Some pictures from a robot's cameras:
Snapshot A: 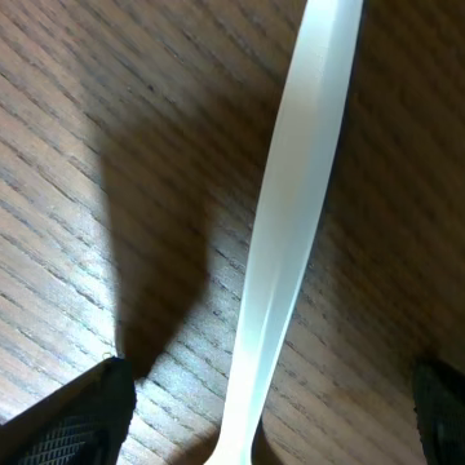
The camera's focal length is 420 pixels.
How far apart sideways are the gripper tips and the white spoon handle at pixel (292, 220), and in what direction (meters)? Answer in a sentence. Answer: The lateral offset of the white spoon handle at pixel (292, 220) from the gripper fingertips is 0.005 m to the right.
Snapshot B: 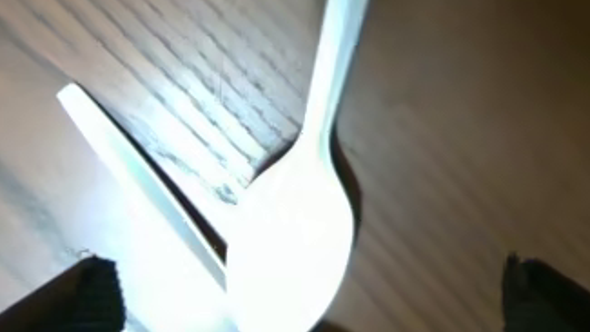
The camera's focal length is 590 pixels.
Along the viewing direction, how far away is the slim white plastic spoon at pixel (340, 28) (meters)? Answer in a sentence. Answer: From where the picture was taken, the slim white plastic spoon at pixel (340, 28) is about 0.175 m away.
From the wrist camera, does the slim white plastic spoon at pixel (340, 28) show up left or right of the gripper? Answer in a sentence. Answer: Horizontally, the slim white plastic spoon at pixel (340, 28) is offset from the gripper to the right.
